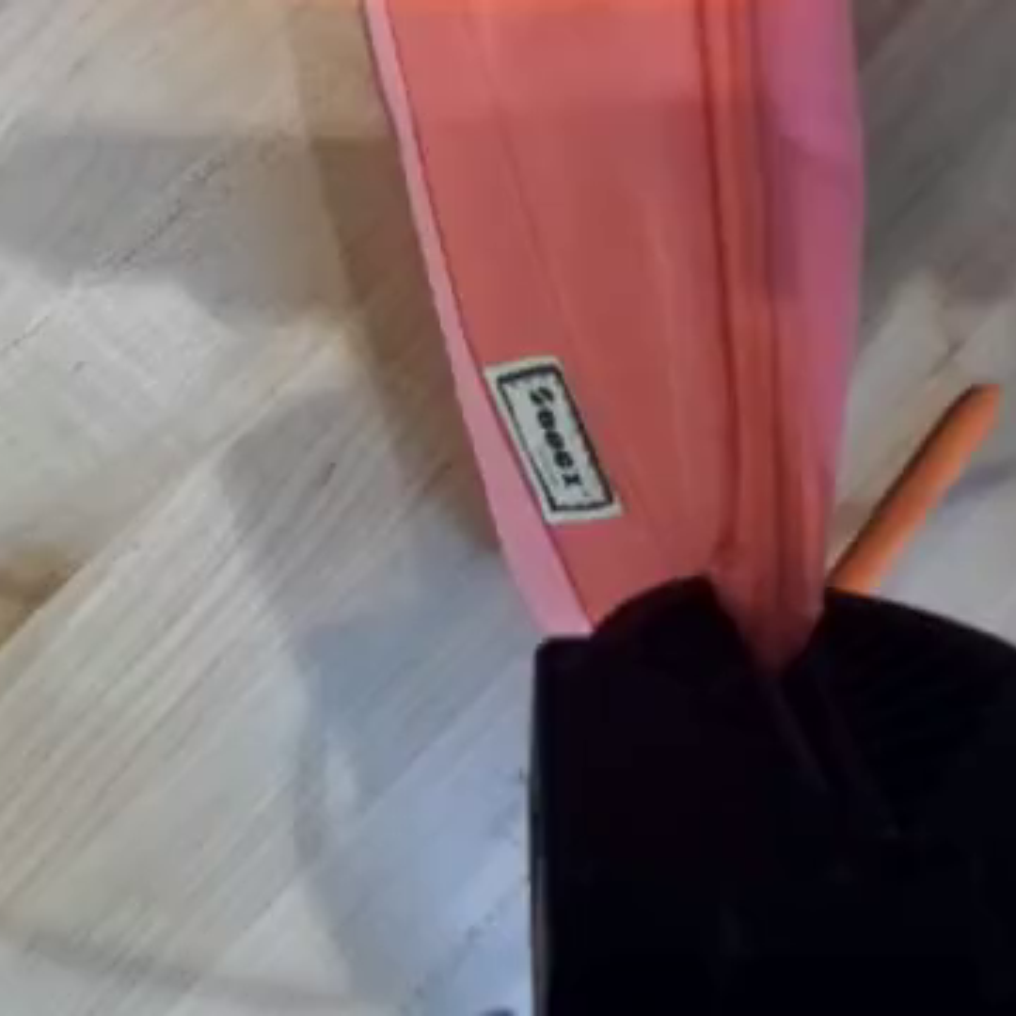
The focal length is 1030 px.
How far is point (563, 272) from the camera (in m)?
0.181
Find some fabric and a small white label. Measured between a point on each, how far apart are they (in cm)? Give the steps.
Fabric: pixel (627, 128), depth ≈ 17.0 cm
Small white label: pixel (571, 489), depth ≈ 19.0 cm
Gap in the image plane ≈ 6.0 cm
Depth gap = 19.0 − 17.0 = 2.0 cm
Distance = √(gap in the image plane² + depth gap²) = √(6.0² + 2.0²) = 6.3 cm
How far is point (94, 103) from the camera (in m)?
0.220
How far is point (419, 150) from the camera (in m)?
0.199
